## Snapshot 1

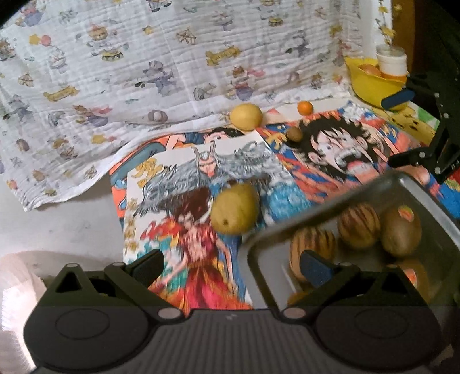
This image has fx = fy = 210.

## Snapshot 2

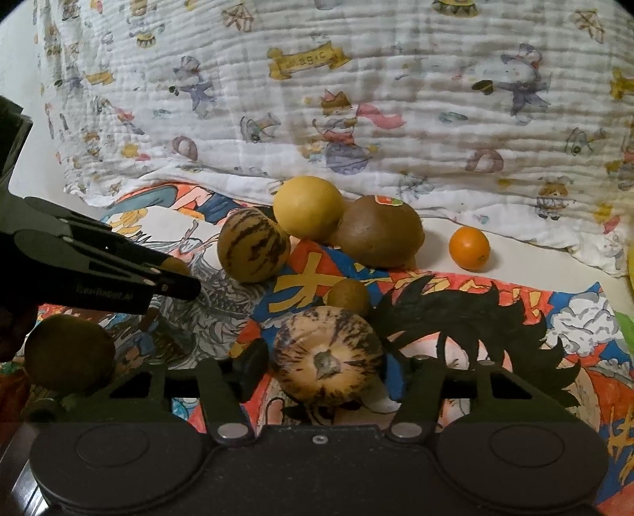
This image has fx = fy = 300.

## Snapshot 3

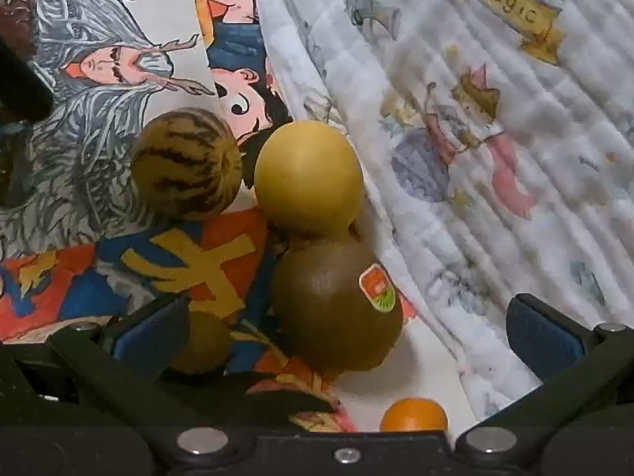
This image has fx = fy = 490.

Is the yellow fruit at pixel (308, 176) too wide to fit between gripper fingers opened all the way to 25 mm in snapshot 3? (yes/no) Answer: Yes
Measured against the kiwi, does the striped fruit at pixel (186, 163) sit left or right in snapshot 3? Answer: left
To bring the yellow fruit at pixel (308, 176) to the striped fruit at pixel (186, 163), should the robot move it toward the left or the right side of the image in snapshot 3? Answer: left
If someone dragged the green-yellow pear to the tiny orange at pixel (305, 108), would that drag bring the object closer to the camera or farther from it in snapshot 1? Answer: farther
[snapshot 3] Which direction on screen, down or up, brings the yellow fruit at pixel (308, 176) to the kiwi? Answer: down
